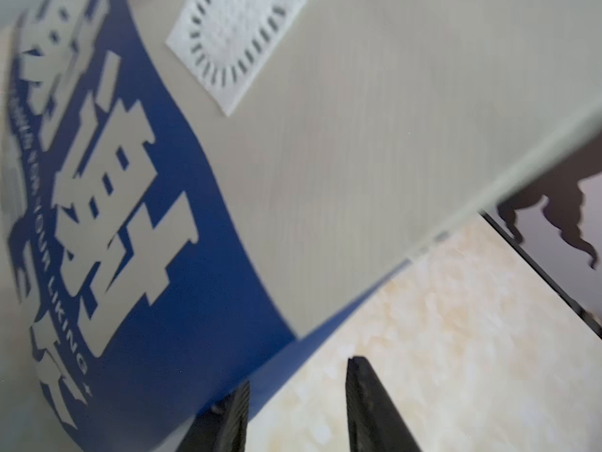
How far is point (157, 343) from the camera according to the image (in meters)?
0.088

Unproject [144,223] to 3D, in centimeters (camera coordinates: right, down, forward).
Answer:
(-4.0, -0.1, 8.2)

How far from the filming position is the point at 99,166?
0.092 meters

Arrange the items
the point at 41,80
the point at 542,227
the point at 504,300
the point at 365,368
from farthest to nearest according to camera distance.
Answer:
the point at 542,227, the point at 504,300, the point at 41,80, the point at 365,368

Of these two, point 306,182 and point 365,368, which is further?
point 365,368

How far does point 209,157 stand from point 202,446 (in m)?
0.053

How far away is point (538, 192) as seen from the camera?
467 millimetres

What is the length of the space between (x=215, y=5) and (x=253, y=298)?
0.183ft

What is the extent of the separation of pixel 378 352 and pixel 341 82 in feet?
0.887

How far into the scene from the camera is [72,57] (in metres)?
0.095

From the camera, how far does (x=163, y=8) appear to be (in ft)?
0.224

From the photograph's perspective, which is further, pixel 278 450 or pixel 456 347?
pixel 456 347

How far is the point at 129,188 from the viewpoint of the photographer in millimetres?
84

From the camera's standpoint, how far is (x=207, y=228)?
0.228ft

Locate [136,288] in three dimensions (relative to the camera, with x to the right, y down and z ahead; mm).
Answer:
(-45, 15, 89)

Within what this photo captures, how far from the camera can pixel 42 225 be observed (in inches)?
4.94

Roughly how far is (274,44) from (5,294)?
0.789 feet

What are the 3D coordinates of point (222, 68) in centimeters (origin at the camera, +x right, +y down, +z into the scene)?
(-1.6, -3.0, 6.2)

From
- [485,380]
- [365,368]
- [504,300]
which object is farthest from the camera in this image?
[504,300]

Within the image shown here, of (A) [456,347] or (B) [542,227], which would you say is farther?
(B) [542,227]

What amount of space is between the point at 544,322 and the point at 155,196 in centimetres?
45.1

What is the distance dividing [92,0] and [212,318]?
90mm

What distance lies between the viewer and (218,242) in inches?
2.68
